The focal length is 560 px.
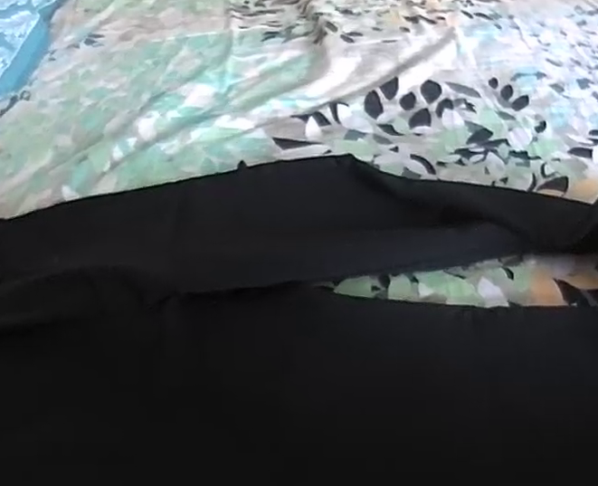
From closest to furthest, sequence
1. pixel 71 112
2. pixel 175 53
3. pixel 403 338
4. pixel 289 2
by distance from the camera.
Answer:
pixel 403 338 < pixel 71 112 < pixel 175 53 < pixel 289 2

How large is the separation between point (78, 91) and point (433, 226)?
0.59m

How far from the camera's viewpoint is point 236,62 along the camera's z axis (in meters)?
0.79

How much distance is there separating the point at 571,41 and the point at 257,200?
0.61 m

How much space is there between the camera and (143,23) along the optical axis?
3.251ft

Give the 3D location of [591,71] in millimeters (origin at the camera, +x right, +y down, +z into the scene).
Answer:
(416, -266, 704)

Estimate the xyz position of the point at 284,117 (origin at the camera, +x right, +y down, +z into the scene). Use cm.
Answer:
(-1.6, -15.3, 66.4)

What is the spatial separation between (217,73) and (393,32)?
0.913ft

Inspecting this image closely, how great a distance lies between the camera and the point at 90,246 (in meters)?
0.50

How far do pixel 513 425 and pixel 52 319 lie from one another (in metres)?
0.36

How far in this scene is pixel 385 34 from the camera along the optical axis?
0.81 metres

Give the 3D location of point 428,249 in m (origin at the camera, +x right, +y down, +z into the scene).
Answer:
(0.107, 0.003, 0.456)

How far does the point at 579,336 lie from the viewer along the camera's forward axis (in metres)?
0.37

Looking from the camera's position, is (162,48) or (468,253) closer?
(468,253)

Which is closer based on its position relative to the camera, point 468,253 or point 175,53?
point 468,253

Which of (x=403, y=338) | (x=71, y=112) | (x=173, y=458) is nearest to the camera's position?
(x=173, y=458)

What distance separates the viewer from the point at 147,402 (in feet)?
1.19

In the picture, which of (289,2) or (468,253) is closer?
(468,253)

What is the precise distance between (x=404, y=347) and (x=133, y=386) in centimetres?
19.4

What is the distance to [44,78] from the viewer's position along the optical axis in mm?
858

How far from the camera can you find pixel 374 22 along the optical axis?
2.813ft

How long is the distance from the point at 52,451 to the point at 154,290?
14.6cm

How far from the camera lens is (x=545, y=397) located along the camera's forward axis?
33.9 cm
